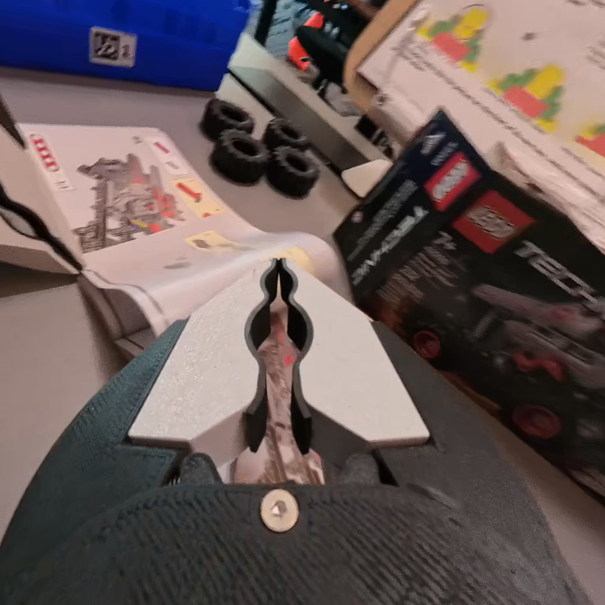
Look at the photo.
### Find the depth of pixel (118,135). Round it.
26 centimetres

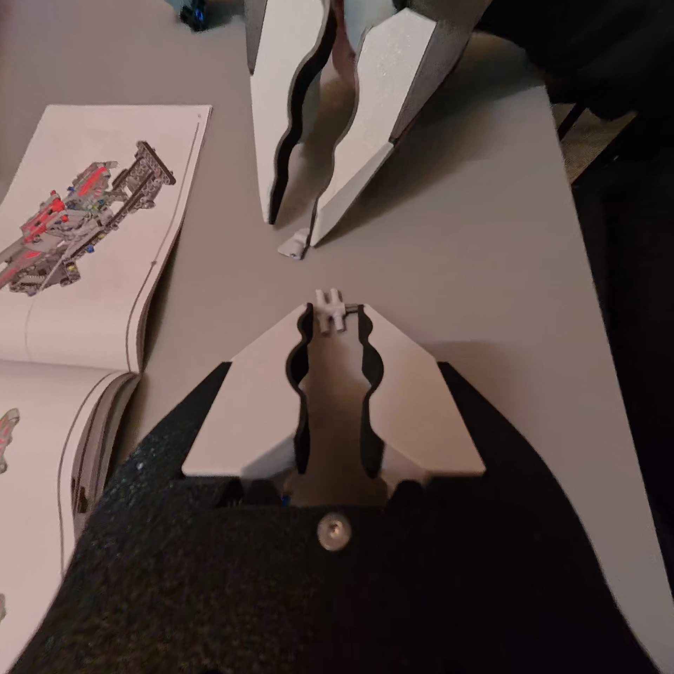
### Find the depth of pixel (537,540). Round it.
5 centimetres

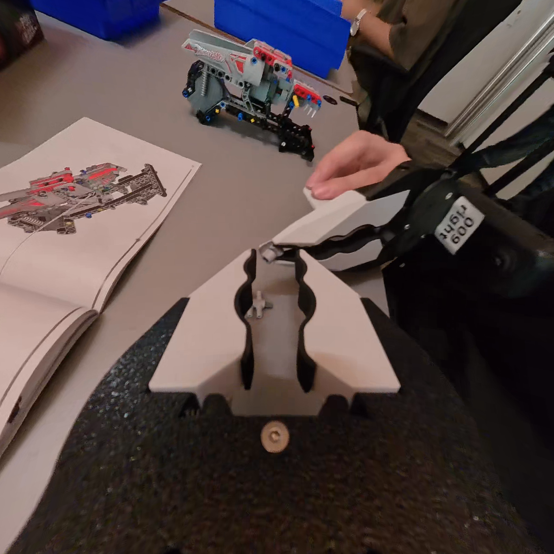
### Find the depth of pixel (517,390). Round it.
19 centimetres

